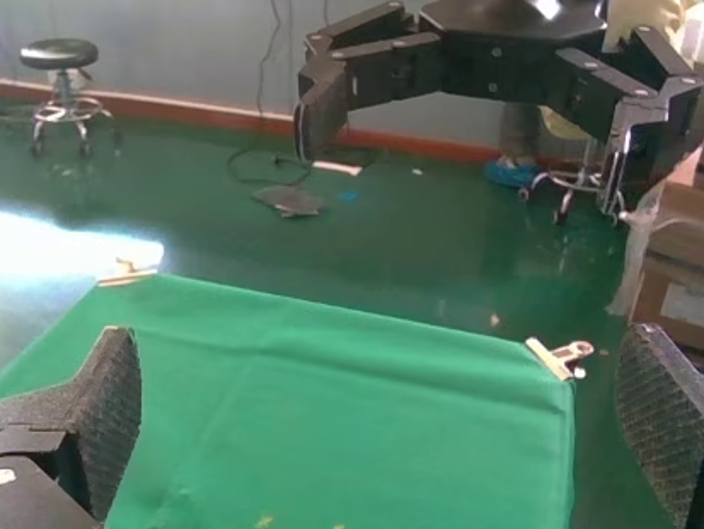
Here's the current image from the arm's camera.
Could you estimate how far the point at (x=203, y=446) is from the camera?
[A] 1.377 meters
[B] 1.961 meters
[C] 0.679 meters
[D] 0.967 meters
C
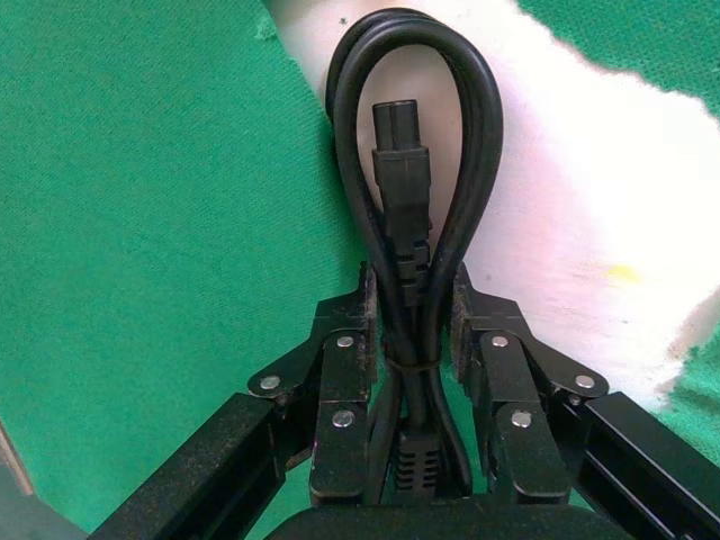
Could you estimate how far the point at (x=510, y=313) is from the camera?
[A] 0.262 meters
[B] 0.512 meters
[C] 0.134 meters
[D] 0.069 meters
C
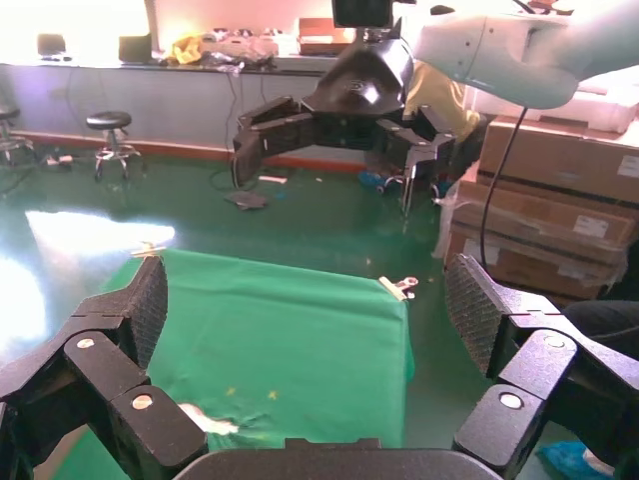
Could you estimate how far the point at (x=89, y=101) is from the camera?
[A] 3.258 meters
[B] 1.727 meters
A
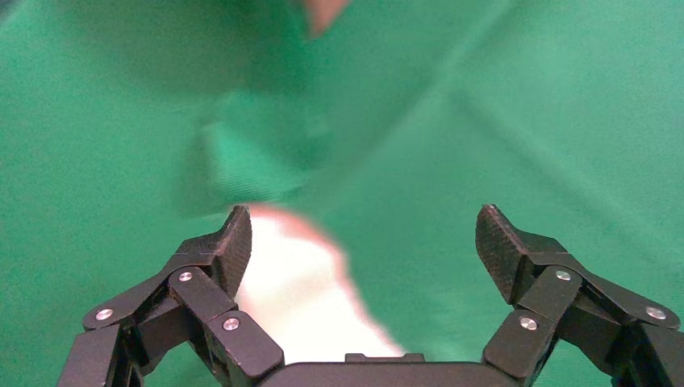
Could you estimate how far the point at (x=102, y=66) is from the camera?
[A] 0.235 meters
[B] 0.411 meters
A
